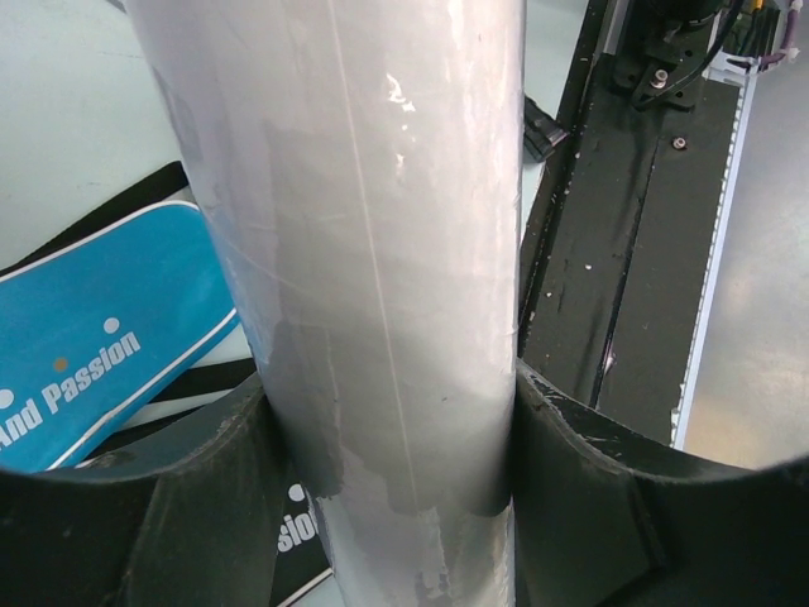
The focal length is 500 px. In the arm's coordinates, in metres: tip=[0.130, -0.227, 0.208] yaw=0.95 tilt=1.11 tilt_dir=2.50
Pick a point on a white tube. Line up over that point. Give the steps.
White tube: at (349, 129)
Going straight down, the gripper lands at: (402, 366)
Error right in the image ≈ -0.010 m
Error up in the image ≈ 0.024 m
Image right, in the arm's axes = (cos(yaw), sin(yaw)) = (cos(0.95), sin(0.95)) = (0.582, 0.813)
Image up, in the arm's axes = (-sin(yaw), cos(yaw)) = (-0.813, 0.582)
Move = error right × image right + error up × image up = -0.010 × (0.582, 0.813) + 0.024 × (-0.813, 0.582) = (-0.025, 0.006) m
Goal = tip + move = (0.130, -0.227) + (-0.025, 0.006) = (0.105, -0.221) m
Distance to move = √((-0.025)² + 0.006²) = 0.026 m
Lined up before moving (within 0.02 m)? 0.026 ≥ 0.02, so no
